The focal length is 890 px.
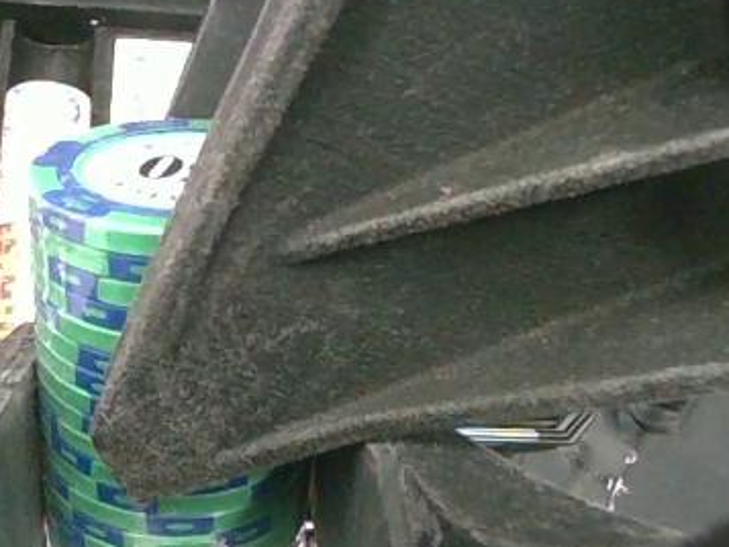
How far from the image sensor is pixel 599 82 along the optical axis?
0.083 meters

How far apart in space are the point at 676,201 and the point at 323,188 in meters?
0.034

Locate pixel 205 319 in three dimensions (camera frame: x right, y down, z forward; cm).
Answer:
(-1.6, 0.5, 8.7)

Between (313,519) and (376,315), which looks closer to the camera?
(376,315)

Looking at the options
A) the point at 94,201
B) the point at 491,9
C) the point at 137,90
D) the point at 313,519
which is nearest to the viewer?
the point at 491,9

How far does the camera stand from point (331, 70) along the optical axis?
0.256 ft

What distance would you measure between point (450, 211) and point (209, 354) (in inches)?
1.10

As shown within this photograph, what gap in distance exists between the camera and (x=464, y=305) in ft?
0.301

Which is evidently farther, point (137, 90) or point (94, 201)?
point (137, 90)

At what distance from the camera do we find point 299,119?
80 mm

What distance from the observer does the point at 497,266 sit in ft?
0.296

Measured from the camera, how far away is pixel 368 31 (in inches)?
3.04

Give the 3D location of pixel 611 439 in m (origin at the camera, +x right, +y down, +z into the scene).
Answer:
(0.112, 0.078, 0.445)

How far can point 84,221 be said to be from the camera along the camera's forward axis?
9.7 cm

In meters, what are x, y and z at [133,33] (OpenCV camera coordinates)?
(-0.111, -0.116, 0.412)

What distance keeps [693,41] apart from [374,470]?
0.049 meters

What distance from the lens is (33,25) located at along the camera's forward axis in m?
0.399

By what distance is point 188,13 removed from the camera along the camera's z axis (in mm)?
409

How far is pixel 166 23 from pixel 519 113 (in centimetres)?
36.3

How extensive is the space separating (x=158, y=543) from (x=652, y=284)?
6.9cm

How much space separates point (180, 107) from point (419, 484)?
0.069 m

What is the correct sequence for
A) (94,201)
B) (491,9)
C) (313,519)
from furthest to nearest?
(313,519) → (94,201) → (491,9)

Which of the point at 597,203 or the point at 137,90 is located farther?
the point at 137,90
